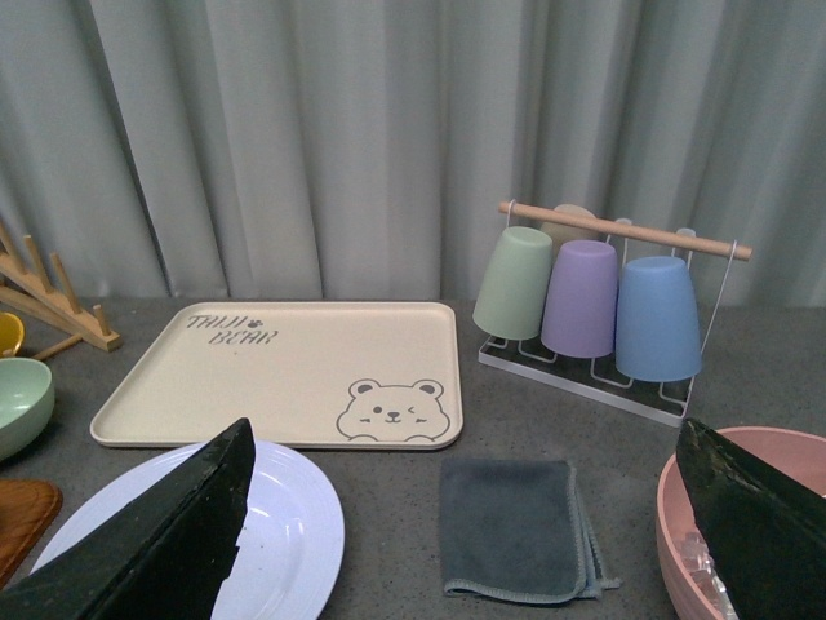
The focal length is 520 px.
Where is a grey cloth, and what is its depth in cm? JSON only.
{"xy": [518, 541], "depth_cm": 40.1}
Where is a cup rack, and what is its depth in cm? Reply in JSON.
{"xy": [595, 380], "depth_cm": 57.7}
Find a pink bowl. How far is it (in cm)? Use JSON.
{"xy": [795, 452], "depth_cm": 37.9}
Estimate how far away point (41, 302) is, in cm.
72.1
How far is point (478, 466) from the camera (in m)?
0.47
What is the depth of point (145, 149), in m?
0.64
